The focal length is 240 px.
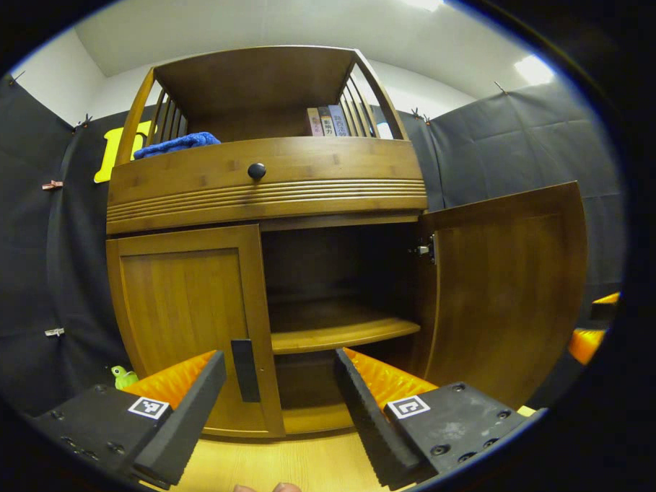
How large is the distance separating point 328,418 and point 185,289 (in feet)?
1.590

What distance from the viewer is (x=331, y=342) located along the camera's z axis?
353mm

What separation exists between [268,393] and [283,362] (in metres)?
0.397

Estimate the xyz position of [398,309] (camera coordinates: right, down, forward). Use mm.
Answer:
(158, 153, 473)

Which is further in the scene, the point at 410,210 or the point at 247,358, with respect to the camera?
the point at 410,210

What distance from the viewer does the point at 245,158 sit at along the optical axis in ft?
1.046

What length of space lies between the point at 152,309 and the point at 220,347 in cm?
13.4

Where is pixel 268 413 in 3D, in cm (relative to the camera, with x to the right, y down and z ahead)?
(-8.7, 35.9, 31.7)

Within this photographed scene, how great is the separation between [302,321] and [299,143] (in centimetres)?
39.5

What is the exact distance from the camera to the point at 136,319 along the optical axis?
27.0cm

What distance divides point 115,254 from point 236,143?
297 millimetres

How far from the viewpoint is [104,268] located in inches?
21.82

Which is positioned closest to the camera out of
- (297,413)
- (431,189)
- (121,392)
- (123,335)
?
(121,392)

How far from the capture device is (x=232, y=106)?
0.638 meters

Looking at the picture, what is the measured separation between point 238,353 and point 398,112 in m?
1.389

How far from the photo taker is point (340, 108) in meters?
0.592

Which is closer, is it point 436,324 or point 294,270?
point 436,324

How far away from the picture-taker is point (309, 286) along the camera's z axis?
2.268 ft

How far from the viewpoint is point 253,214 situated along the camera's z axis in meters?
0.317

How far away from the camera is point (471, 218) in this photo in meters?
0.260

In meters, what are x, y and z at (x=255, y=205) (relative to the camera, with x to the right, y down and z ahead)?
(-0.104, -0.067, 0.318)

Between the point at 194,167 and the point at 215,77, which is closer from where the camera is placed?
the point at 194,167

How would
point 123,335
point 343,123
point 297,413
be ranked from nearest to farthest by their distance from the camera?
point 123,335
point 297,413
point 343,123
